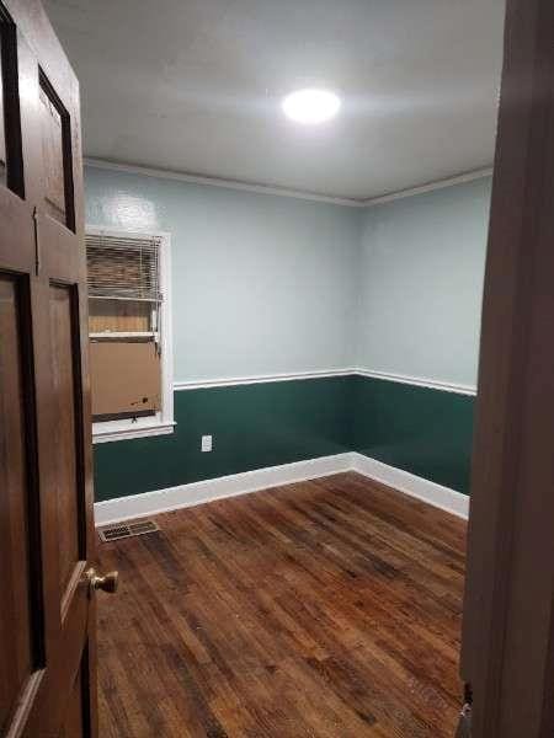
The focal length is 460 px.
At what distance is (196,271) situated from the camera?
324 cm

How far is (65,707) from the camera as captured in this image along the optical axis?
33.4 inches

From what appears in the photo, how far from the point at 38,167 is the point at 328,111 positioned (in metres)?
1.68

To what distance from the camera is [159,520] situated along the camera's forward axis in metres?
3.16

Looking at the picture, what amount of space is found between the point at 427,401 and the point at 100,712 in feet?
8.92

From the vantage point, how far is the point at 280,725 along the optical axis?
1.63 meters

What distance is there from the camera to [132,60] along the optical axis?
1.67 metres

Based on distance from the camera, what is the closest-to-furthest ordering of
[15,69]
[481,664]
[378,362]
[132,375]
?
[481,664] → [15,69] → [132,375] → [378,362]

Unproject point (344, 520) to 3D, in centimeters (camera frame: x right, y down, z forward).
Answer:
(47, 106, 321)

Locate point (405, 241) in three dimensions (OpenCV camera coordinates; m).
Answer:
(0.99, -0.98, 3.57)

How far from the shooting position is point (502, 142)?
0.47 m

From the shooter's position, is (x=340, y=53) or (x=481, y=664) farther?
(x=340, y=53)

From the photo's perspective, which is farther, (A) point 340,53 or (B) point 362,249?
(B) point 362,249

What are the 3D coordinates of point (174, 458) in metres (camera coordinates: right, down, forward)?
(-0.74, 0.64, 3.32)

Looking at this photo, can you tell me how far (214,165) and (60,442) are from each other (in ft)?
8.13

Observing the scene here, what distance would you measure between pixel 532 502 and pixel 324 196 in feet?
11.7

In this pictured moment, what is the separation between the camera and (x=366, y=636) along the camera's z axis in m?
2.08

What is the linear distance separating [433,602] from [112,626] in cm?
156

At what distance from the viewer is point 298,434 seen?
3857 mm

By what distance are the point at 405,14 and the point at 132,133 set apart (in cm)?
153

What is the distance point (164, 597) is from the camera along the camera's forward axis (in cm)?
234

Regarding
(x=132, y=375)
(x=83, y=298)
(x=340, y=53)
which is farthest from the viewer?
(x=132, y=375)

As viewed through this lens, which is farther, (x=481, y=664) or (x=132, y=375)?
(x=132, y=375)
